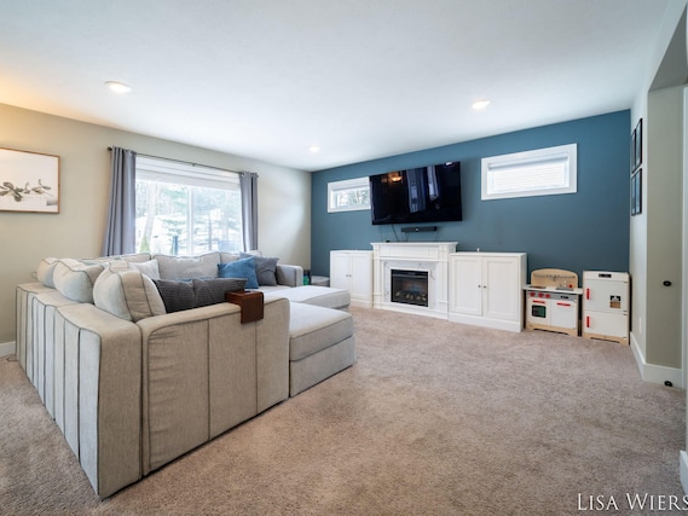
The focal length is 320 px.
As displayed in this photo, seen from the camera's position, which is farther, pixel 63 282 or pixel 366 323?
pixel 366 323

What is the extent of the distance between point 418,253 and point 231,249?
293cm

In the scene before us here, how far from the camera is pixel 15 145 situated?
318 centimetres

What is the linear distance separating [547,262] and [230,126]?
13.9ft

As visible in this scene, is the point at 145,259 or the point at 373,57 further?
the point at 145,259

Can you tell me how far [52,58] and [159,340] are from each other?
2445mm

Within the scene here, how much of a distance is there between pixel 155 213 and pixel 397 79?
3.48 meters

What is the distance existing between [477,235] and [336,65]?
302 centimetres

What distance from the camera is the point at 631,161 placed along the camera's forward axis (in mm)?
3275

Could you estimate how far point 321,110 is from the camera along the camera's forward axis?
344 centimetres

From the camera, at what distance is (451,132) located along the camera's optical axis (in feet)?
13.7

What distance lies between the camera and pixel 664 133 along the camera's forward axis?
7.90 ft

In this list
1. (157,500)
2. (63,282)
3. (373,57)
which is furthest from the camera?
(373,57)

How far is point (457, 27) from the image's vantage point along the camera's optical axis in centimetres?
211

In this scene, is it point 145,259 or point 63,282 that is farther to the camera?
point 145,259

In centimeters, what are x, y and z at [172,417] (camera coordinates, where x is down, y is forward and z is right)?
(78, 155, -84)

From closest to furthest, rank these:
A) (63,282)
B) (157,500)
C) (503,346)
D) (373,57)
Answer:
(157,500)
(63,282)
(373,57)
(503,346)

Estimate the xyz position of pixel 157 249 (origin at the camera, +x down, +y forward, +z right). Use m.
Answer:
(-0.11, 4.31, -2.52)

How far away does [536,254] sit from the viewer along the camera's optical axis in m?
4.09

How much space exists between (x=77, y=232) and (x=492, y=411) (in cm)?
444

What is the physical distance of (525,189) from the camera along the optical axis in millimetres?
4199

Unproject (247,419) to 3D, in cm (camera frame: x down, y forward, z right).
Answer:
(98, 192, -58)

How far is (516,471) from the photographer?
4.93ft
